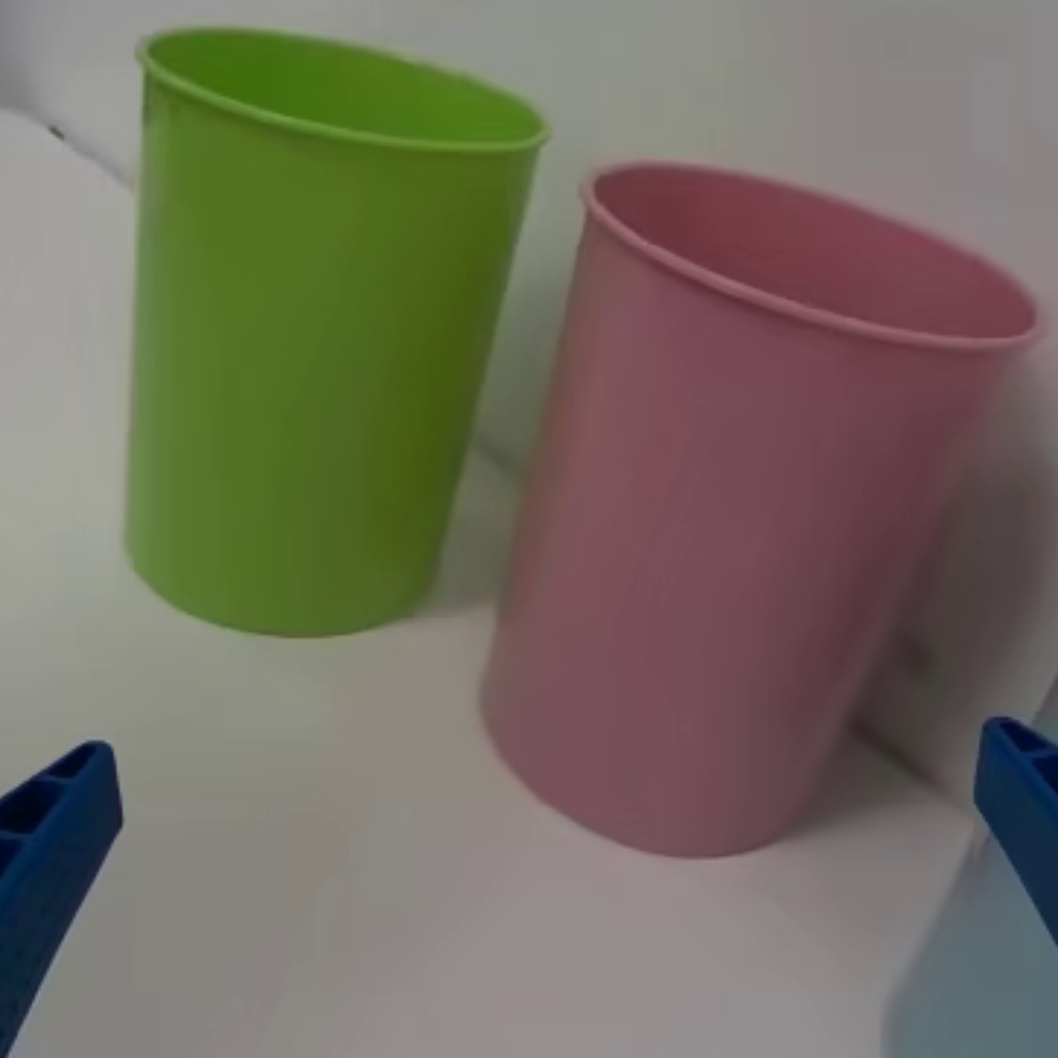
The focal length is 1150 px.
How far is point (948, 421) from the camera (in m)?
0.350
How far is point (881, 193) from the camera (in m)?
0.468
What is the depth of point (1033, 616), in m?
0.460
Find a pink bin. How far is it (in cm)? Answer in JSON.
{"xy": [744, 505], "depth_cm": 36.1}
